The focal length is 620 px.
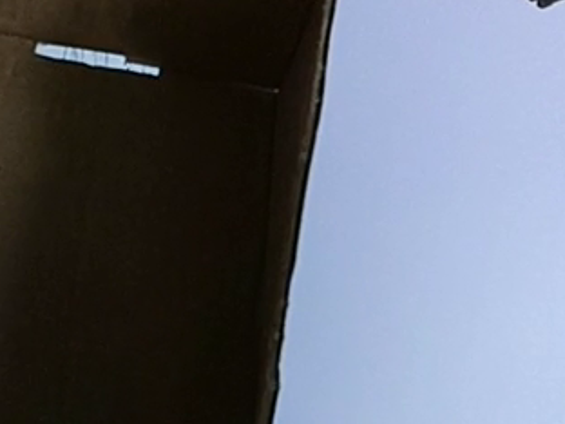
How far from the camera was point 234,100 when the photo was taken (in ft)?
0.451

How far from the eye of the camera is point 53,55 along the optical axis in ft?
0.424

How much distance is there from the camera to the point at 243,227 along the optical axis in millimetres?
130

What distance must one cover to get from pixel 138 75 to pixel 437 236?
0.630 meters

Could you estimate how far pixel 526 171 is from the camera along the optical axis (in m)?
0.746

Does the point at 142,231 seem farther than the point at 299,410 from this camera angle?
No

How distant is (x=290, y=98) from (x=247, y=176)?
0.020 metres

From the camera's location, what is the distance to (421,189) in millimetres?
732

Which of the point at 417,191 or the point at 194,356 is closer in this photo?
the point at 194,356

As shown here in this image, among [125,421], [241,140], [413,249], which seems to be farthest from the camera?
[413,249]

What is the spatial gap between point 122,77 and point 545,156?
72.7 cm

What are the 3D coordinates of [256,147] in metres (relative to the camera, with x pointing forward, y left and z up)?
(0.136, 0.006, 0.014)

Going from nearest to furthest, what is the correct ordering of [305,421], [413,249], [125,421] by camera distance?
[125,421]
[305,421]
[413,249]

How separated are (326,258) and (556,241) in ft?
0.976

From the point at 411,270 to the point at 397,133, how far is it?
0.550ft

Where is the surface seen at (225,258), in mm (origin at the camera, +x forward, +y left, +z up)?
(127, 12, -10)

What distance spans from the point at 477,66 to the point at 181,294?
2.410 ft

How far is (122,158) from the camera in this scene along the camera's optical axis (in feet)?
0.421

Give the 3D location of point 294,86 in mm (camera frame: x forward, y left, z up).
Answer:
(123, -3, 25)

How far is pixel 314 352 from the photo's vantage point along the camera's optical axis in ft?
2.248

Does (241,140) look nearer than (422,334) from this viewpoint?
Yes

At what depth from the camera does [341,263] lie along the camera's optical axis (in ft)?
2.323

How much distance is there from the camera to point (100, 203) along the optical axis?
4.92 inches
